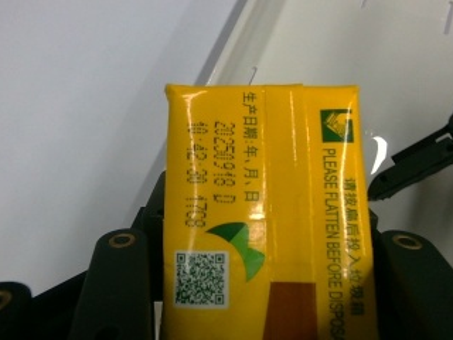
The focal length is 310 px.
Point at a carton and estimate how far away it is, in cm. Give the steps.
Position in the image: (272, 213)
Edges: (164, 212), (368, 212)
Size in the image = 368 - 164 = 204 px
Real size ≈ 4.7 cm
Distance from the camera = focal length × real size / size in the image = 310 × 4.7 / 204 = 7.1 cm
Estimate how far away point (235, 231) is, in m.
0.069
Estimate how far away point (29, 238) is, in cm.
17.7
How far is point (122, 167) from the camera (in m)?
0.192
